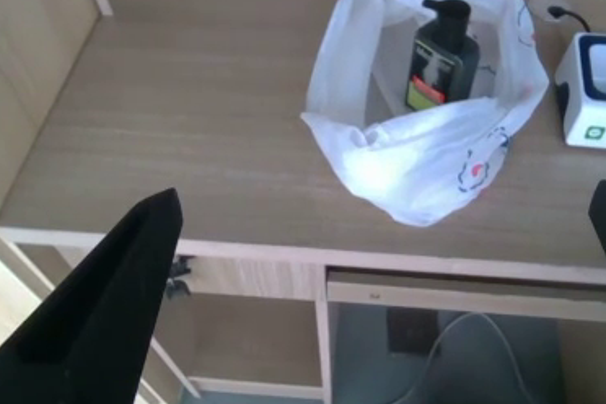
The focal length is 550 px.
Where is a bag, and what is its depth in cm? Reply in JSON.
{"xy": [440, 136], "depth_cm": 43.4}
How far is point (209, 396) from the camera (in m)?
1.091
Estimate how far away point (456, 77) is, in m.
0.512
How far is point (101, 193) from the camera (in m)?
0.526
